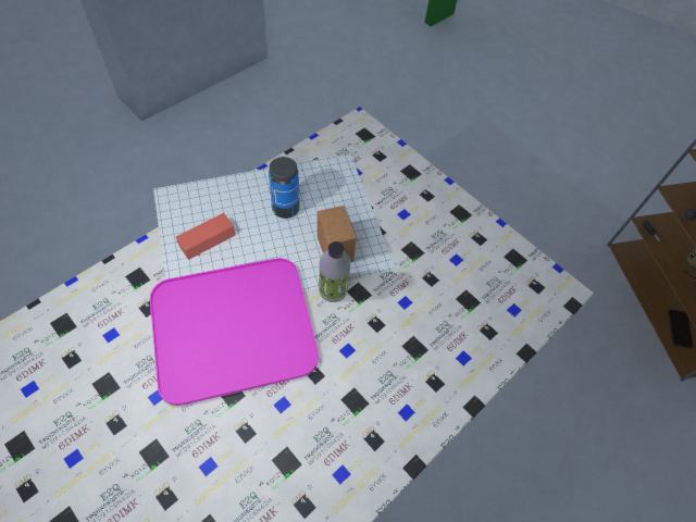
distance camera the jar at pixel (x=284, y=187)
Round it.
1.12 m.

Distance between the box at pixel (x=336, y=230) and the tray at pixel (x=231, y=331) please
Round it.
0.29 m.

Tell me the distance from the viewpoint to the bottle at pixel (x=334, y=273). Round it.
1.02 m.

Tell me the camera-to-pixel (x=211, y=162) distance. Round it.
2.38 m.

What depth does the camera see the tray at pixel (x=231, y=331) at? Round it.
1.06 m.

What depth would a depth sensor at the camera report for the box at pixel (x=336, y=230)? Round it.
1.10 m.

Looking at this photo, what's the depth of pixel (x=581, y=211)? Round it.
2.36 m.

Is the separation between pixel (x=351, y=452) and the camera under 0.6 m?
No.

